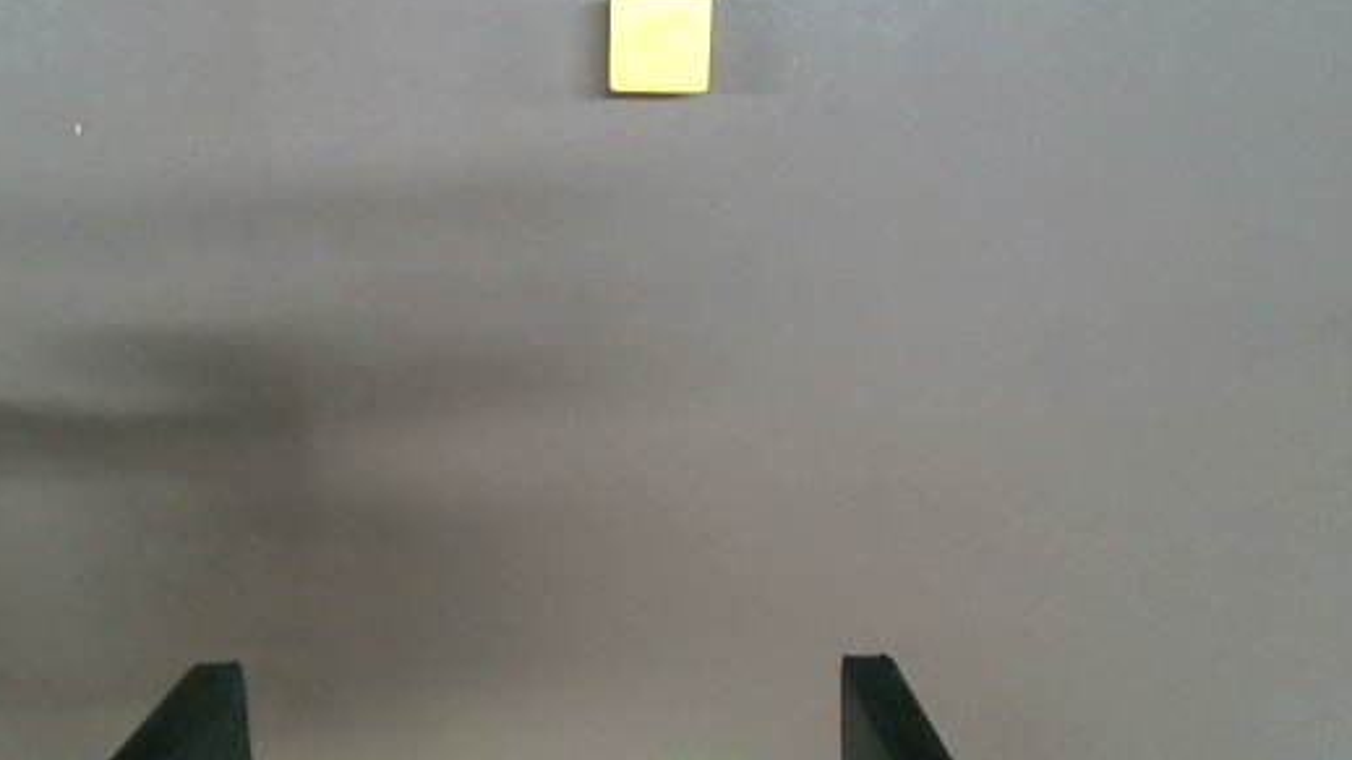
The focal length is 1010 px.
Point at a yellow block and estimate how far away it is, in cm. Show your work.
Location: (661, 27)
Opposite edges: (612, 43), (708, 43)
Size in the image = 708 − 612 = 96 px
Physical size ≈ 4.9 cm
Distance from the camera = focal length × physical size ÷ size in the image = 1010 × 4.9 ÷ 96 = 51.6 cm
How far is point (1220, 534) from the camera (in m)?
0.62
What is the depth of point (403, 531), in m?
0.63
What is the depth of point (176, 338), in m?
0.60
